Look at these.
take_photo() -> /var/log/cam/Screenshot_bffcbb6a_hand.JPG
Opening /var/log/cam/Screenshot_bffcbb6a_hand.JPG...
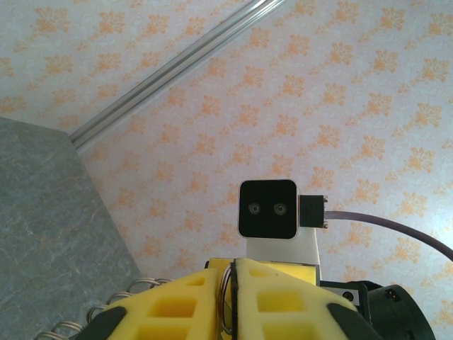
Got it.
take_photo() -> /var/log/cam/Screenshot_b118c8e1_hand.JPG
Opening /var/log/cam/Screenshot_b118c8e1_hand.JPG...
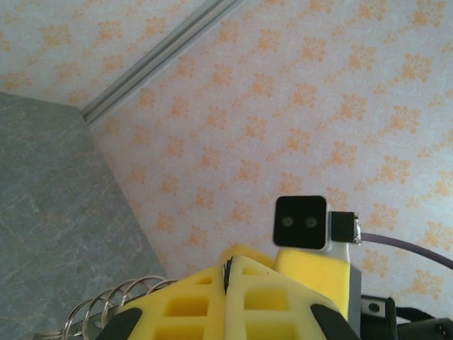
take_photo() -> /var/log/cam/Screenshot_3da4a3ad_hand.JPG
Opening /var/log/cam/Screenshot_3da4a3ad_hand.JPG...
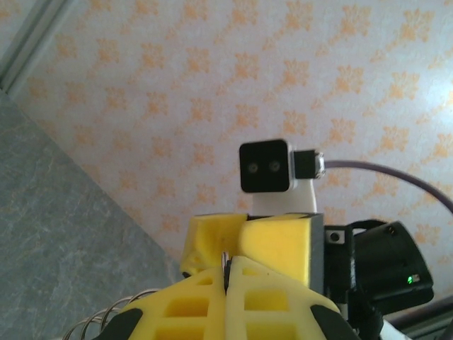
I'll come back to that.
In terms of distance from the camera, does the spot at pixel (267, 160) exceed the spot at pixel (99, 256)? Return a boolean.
false
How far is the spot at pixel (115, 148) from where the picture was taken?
63.4 cm
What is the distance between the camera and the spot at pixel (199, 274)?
8.1 cm
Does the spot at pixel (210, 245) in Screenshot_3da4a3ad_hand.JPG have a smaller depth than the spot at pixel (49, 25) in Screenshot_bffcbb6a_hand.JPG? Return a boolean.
true
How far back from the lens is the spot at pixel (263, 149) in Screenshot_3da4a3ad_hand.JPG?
21.8 cm
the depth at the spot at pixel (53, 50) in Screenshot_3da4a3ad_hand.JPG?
58.0 cm
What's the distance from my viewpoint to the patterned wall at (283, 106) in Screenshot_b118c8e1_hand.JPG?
58.4 cm
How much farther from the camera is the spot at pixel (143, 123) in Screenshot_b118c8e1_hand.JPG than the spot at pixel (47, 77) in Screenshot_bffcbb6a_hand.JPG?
17.6 cm
